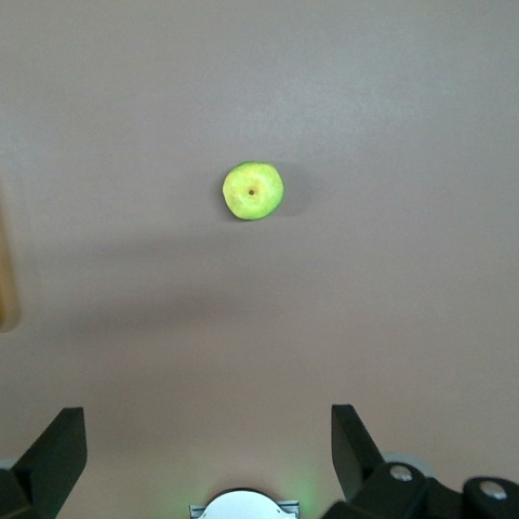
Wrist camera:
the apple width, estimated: 7.8 cm
